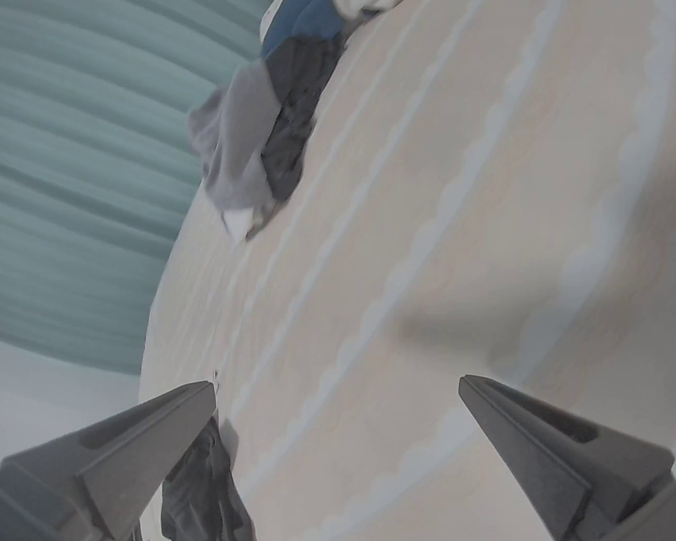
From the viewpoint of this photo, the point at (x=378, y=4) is twenty-four centimetres away.
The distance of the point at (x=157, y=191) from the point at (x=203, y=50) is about eighty-two centimetres.
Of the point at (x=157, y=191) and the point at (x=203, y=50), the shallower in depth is the point at (x=203, y=50).
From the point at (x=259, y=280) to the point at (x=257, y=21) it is one hundred fifty-two centimetres.
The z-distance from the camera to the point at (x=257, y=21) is one hundred two centimetres.
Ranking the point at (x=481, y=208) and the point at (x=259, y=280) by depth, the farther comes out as the point at (x=259, y=280).
